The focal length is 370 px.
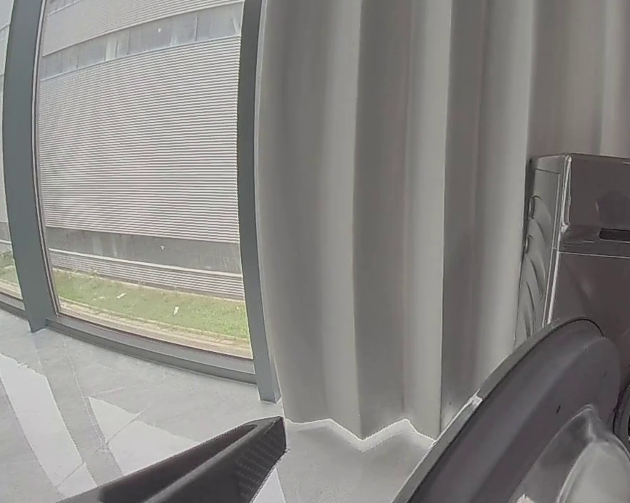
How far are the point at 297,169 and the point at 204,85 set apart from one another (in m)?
0.581

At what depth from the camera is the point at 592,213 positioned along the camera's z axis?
350mm

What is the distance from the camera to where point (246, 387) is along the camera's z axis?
1.400 m

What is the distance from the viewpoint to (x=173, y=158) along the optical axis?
1.387 metres

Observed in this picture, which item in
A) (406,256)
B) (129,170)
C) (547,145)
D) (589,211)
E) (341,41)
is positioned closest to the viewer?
(589,211)

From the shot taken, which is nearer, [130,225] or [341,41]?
[341,41]

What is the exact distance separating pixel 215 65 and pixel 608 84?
1177 millimetres

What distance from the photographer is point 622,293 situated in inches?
14.12

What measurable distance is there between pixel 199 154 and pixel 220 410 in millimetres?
866

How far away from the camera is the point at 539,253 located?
1.727 ft

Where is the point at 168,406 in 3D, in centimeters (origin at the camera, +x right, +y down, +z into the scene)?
(-53.9, 53.4, 130.1)

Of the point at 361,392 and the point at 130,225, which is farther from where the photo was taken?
the point at 130,225

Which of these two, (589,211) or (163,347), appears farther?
(163,347)

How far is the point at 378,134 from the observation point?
2.713 feet

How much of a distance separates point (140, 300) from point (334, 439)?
3.592ft

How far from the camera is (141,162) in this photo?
1.474 metres

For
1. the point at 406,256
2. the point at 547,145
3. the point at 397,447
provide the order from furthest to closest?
the point at 397,447 > the point at 406,256 > the point at 547,145

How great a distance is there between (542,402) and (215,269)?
1.337m

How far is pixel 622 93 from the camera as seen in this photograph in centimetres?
59.4

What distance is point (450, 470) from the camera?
18.5 cm

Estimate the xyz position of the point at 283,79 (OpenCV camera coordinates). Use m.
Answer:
(-0.095, -0.413, 0.880)

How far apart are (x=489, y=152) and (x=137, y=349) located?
162.0 centimetres

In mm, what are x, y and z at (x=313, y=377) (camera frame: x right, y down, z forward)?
(-17, 372, 1102)
